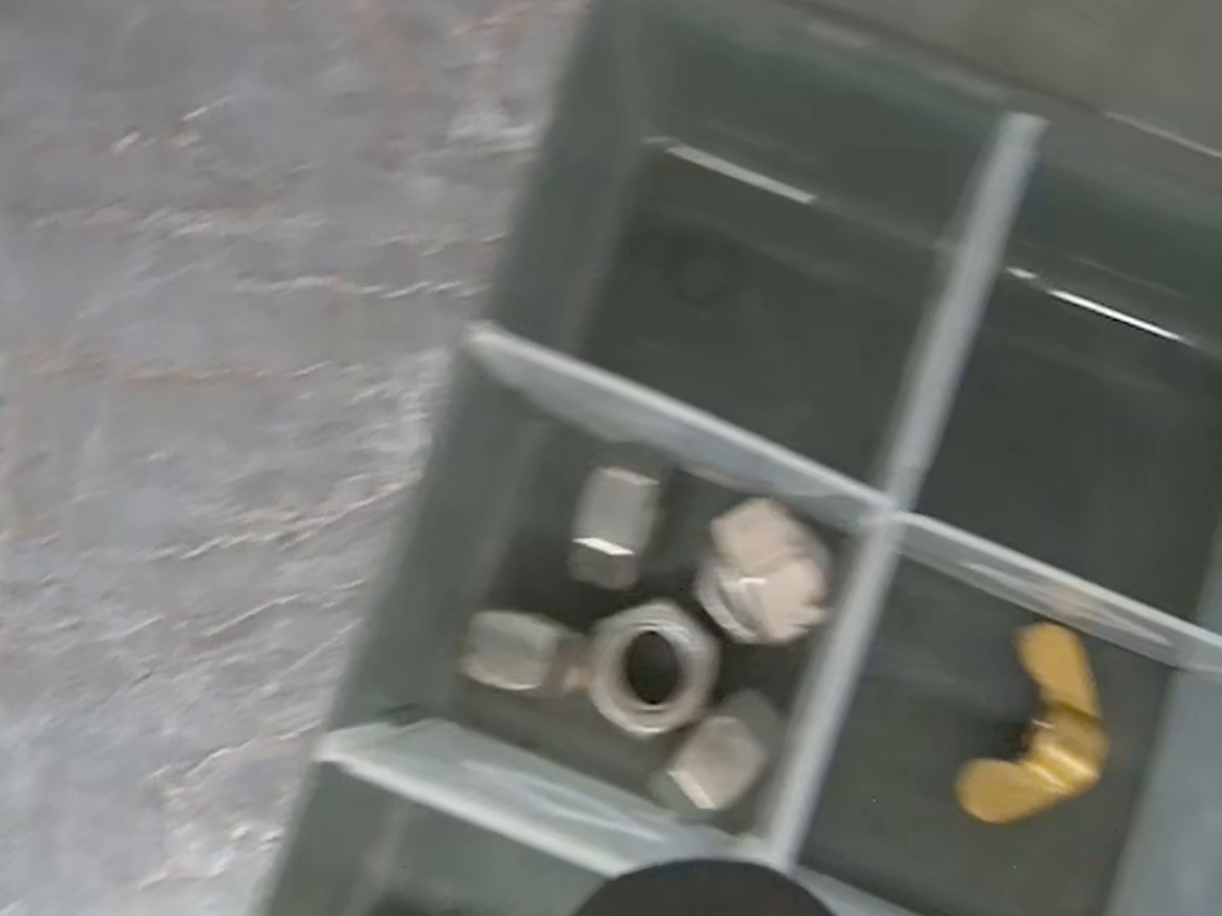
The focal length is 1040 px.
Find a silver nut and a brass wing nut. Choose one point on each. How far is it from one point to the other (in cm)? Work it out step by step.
Silver nut: at (618, 508), depth ≈ 19.4 cm
Brass wing nut: at (1016, 788), depth ≈ 19.8 cm
Difference in the image plane ≈ 9.1 cm
Depth difference = 19.8 − 19.4 = 0.4 cm
Total distance = √(difference in the image plane² + depth difference²) = √(9.1² + 0.4²) = 9.1 cm
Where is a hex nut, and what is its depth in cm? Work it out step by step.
Position in the image: (719, 762)
Opposite edges: (673, 808), (773, 708)
Size in pixels = √((773 − 673)² + (808 − 708)²) = 141 px
True size ≈ 2.5 cm
Distance from the camera = focal length × true size / size in pixels = 1040 × 2.5 / 141 = 18.4 cm
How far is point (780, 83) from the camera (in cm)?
19.0
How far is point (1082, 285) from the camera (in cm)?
21.7
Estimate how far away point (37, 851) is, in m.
0.219
